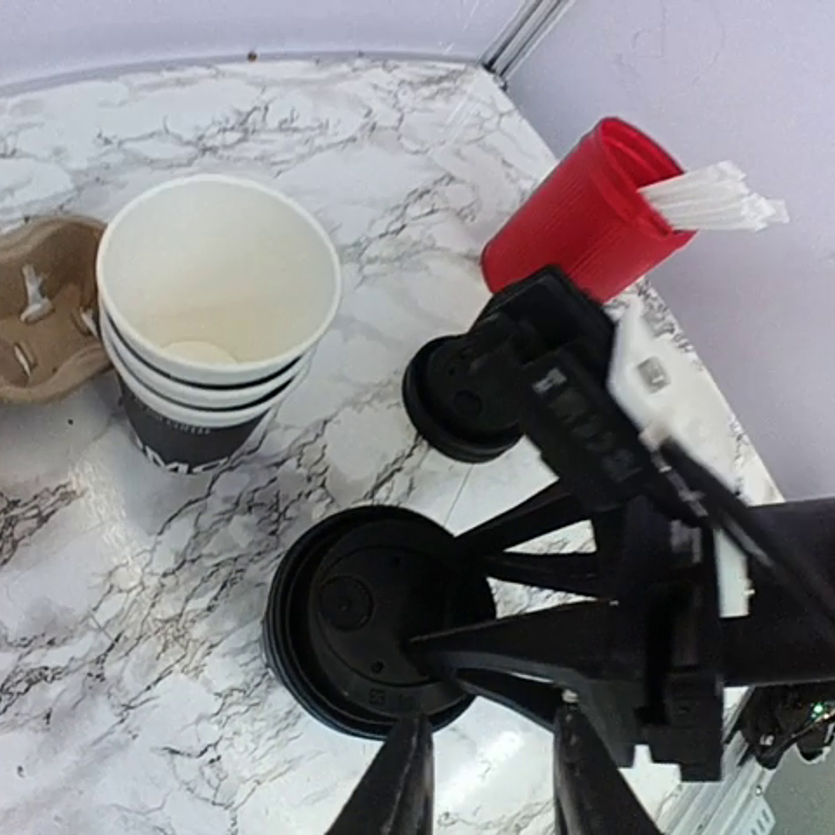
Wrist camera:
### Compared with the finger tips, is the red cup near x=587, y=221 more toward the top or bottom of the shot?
top

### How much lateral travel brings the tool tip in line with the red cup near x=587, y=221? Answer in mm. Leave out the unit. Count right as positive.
66

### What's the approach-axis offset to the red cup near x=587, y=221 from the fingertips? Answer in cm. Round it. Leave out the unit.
34

